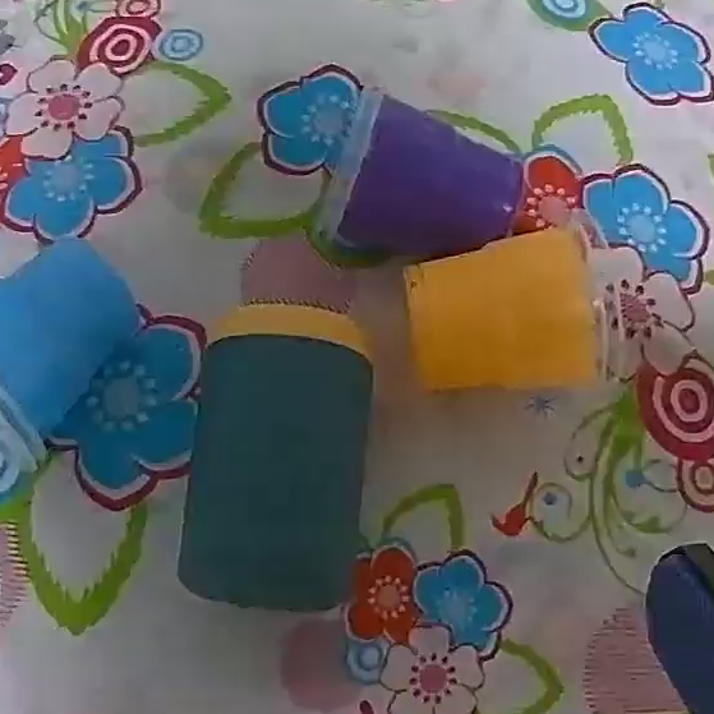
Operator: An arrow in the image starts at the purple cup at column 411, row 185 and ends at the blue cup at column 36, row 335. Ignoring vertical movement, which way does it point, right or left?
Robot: Left
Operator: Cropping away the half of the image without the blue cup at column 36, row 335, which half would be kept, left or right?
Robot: Left
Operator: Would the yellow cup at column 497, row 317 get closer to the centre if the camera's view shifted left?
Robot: No
